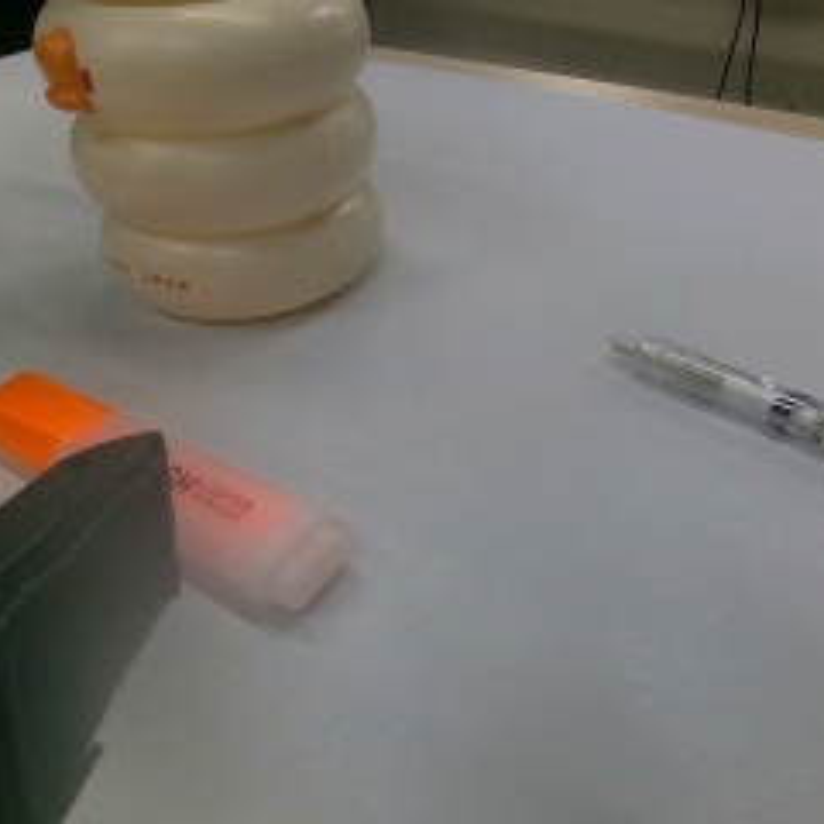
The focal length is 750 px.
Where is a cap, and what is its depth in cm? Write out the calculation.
Location: (36, 417)
Edges: (18, 457), (55, 383)
Apparent size = √((55 − 18)² + (457 − 383)²) = 83 px
Physical size ≈ 2.3 cm
Depth = focal length × physical size ÷ apparent size = 750 × 2.3 ÷ 83 = 20.8 cm
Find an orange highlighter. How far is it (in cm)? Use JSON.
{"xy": [262, 544], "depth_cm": 16.3}
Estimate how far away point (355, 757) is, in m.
0.141
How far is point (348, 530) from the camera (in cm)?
18.4
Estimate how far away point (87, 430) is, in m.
0.193
